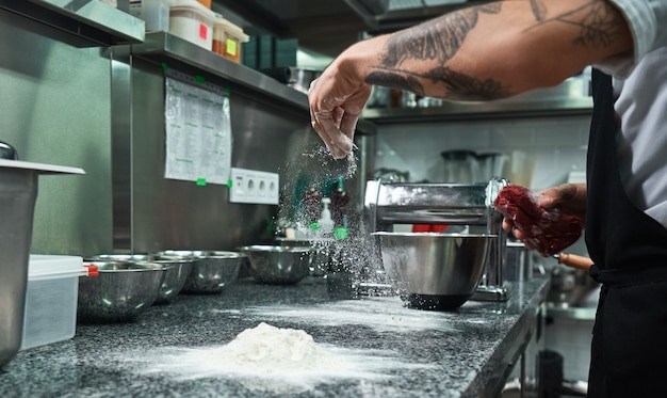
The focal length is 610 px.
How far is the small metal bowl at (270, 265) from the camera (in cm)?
198.5
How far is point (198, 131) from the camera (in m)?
2.135
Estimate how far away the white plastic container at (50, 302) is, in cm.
104.6
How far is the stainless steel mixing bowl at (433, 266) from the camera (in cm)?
147.9
